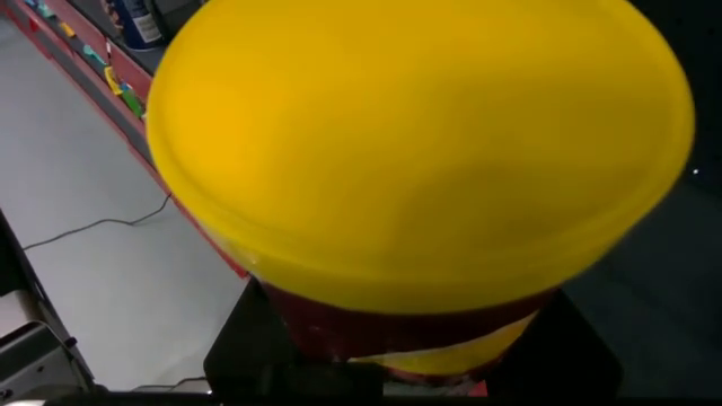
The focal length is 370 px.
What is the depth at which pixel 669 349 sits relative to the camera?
281 mm

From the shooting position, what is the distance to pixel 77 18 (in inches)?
23.49

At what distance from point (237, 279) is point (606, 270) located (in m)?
1.13

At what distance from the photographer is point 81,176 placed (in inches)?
58.46

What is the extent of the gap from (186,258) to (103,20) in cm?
88.9

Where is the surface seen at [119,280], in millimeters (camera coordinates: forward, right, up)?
(1273, -829, -274)

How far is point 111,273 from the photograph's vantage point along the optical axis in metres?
1.29

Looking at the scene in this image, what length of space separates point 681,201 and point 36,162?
2.03 meters

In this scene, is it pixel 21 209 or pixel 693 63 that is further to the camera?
pixel 21 209

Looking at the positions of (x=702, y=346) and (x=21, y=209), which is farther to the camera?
(x=21, y=209)

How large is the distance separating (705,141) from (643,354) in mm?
213

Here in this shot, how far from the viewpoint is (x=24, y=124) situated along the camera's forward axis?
5.364 feet

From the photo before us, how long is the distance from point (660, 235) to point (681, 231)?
0.86 inches

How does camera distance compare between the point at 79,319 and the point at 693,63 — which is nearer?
the point at 693,63

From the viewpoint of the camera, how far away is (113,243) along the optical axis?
1346mm

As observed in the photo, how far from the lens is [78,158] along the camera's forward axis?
1.53 m

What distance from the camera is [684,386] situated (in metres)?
0.27

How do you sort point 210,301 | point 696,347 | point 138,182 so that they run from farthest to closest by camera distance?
point 138,182, point 210,301, point 696,347

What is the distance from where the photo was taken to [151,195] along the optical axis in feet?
4.66

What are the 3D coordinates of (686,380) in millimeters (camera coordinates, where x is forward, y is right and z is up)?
(270, 240, -132)

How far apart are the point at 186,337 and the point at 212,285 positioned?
173mm

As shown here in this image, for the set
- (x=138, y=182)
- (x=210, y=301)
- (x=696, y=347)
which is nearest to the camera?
(x=696, y=347)

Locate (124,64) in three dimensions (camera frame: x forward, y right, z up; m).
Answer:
(0.533, -0.339, 0.197)
